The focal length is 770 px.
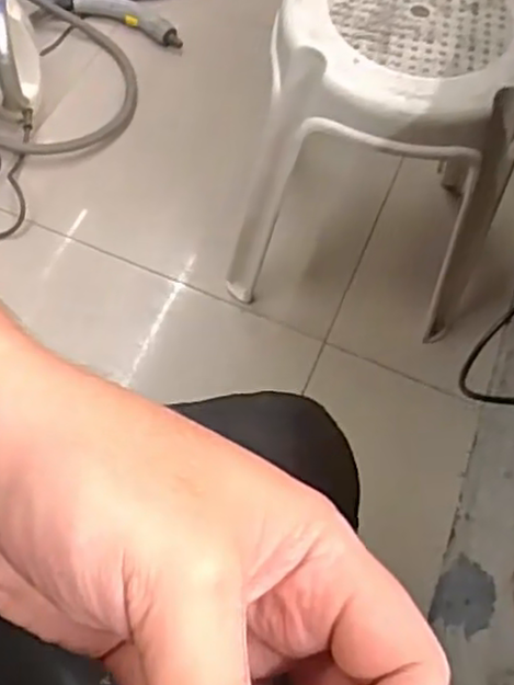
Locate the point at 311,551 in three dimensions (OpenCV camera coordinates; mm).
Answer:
(15, 56, 212)

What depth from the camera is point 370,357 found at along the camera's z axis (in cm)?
117.9

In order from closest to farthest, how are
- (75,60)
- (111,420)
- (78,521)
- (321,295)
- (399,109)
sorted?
(78,521), (111,420), (399,109), (321,295), (75,60)

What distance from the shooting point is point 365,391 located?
1154mm

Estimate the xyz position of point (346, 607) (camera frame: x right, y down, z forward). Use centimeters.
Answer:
(2.3, 6.9, 20.7)

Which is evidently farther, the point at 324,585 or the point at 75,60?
the point at 75,60

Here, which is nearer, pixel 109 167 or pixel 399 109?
pixel 399 109

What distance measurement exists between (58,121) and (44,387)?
3.971 ft

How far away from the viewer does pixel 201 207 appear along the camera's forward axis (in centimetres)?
122.6

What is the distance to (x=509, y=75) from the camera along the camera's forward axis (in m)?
0.842

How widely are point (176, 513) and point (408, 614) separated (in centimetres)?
7.1

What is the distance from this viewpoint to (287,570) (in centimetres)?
20.9

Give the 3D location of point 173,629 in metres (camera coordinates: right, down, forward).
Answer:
(-0.019, 0.064, 0.176)

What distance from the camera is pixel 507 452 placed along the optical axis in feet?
3.638

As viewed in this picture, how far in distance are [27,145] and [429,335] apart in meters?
0.724

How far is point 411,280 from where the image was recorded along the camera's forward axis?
4.001 ft

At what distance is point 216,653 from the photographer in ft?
0.582

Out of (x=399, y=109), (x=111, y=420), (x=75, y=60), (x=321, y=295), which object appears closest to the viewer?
(x=111, y=420)

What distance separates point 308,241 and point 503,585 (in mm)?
577

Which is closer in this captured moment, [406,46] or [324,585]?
[324,585]

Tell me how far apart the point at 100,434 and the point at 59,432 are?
1.0 cm

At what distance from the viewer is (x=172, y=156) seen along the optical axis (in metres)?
1.303

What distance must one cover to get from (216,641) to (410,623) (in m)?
0.057
